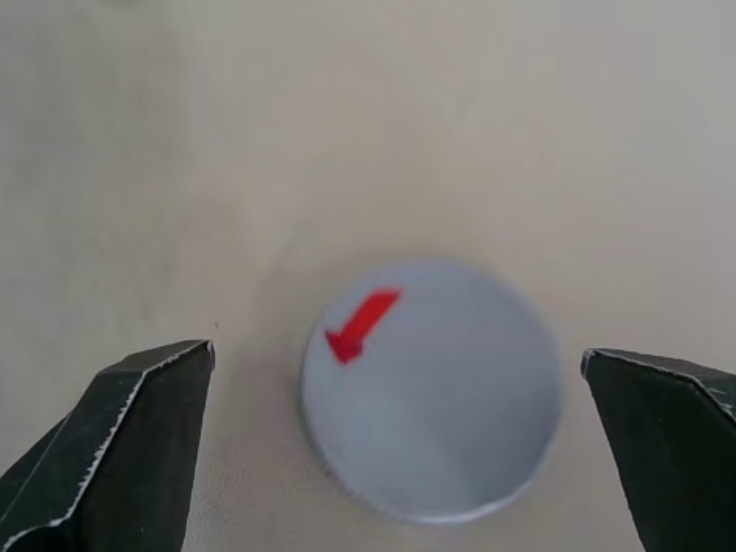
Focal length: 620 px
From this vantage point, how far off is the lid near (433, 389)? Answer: Its depth is about 11.6 centimeters.
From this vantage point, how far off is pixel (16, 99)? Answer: Its depth is about 14.0 centimeters.
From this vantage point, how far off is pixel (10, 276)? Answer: Its depth is about 12.3 centimeters.
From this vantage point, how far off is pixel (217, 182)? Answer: Its depth is about 13.7 centimeters.
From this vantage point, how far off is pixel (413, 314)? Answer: Its depth is about 12.2 centimeters.
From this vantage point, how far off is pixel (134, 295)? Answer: Its depth is about 12.4 centimeters.
